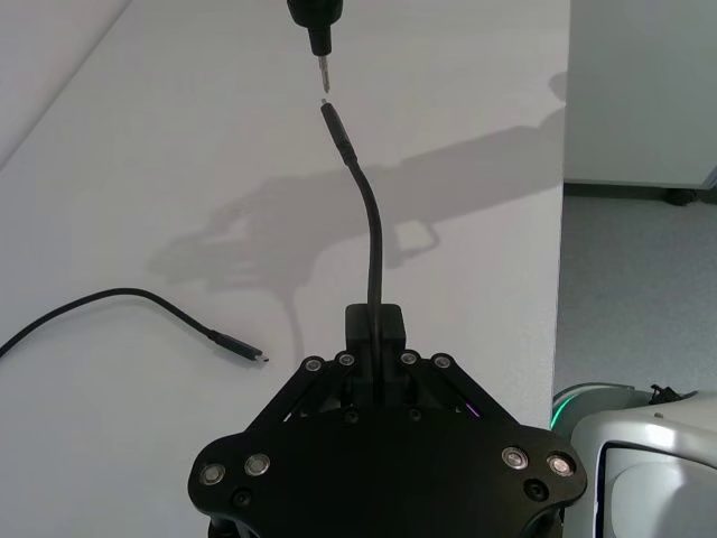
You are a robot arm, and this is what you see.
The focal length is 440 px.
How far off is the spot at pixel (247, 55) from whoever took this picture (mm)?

473

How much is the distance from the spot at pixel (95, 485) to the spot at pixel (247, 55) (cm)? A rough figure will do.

42

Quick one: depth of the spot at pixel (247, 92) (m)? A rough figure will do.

0.43

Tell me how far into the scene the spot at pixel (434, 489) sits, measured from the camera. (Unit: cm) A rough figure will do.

10

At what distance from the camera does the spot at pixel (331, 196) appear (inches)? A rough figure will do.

14

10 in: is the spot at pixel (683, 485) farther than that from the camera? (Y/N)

Y

